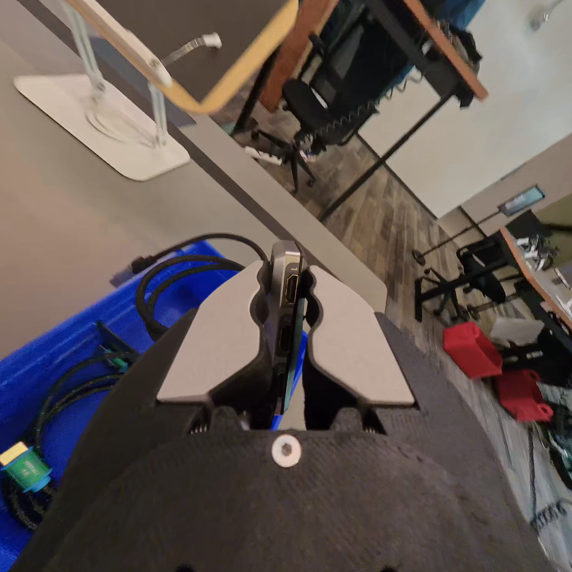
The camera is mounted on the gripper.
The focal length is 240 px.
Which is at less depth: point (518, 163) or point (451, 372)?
point (451, 372)
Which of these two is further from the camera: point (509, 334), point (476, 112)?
point (476, 112)
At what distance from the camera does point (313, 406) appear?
approximately 0.39 metres
